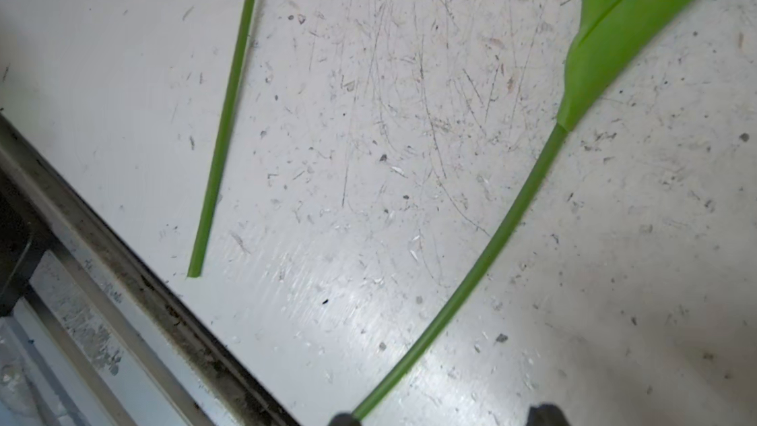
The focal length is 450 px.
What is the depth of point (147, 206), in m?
0.25
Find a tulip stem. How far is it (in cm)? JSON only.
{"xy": [518, 209], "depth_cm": 18.1}
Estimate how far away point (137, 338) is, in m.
0.24
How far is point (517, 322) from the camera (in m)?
0.18
